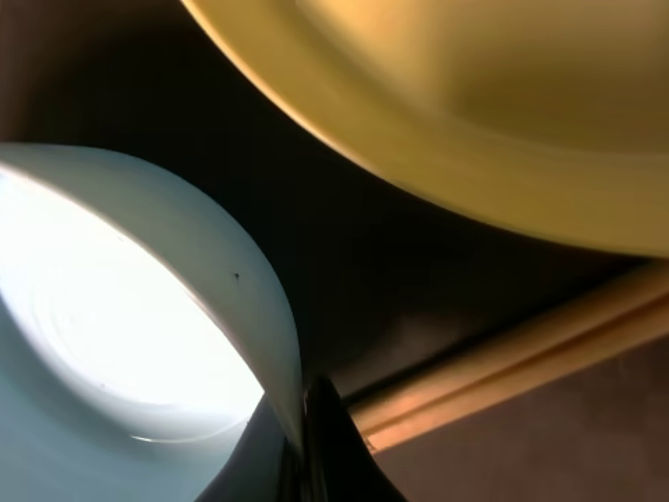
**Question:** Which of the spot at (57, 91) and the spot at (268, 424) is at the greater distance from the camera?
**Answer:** the spot at (57, 91)

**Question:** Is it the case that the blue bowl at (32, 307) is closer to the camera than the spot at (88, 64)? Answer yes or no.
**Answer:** no

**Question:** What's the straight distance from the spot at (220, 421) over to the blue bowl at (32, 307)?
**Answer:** about 6.4 cm

